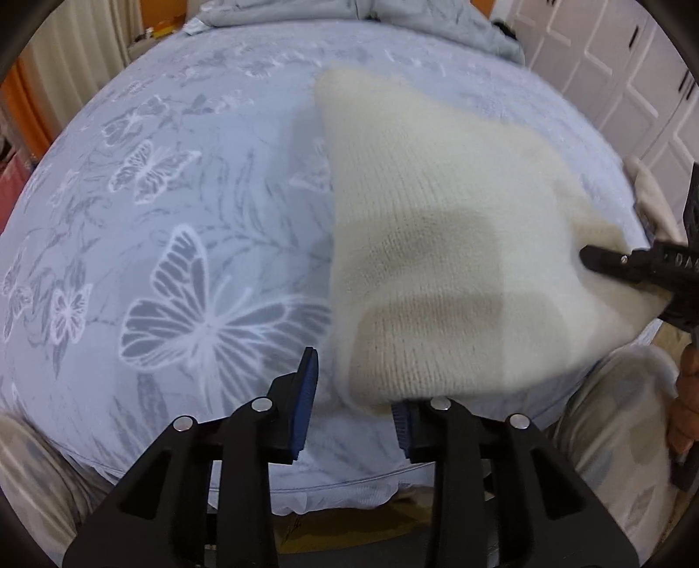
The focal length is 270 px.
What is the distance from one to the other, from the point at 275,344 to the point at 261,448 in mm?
94

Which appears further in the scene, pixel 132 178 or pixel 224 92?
pixel 224 92

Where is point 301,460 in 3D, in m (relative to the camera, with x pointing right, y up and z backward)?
(-0.027, -0.102, -0.129)

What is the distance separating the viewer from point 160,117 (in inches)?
9.65

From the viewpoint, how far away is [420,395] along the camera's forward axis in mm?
84

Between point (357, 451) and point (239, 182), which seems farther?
point (239, 182)

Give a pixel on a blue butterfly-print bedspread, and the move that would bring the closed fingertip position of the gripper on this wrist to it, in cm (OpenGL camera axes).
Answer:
(183, 244), offset (-12.2, 6.4, -4.1)

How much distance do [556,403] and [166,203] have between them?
1.235ft

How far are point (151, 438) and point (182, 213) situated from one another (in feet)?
0.558

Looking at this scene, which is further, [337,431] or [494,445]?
[337,431]

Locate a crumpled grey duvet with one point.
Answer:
(419, 13)

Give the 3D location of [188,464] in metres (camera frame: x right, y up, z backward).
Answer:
(-0.041, -0.046, -0.048)

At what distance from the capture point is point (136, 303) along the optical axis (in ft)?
0.485

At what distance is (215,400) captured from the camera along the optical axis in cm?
13.2

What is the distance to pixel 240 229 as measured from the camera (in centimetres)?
18.2

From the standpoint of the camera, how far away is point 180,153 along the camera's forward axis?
0.214 metres

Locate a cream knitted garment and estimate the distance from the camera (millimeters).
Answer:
(441,244), 109 millimeters

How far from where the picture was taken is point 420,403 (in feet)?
0.269

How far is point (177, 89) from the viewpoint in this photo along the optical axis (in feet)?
0.940

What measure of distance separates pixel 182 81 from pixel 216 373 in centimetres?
49.4
